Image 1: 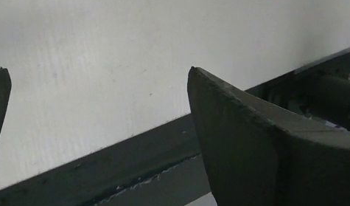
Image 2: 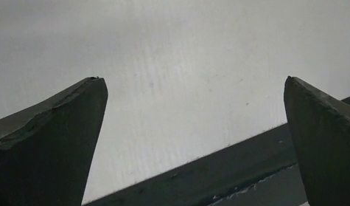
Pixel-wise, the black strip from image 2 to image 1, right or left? Left
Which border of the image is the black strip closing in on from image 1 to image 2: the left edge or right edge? Right edge
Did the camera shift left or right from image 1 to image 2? Left
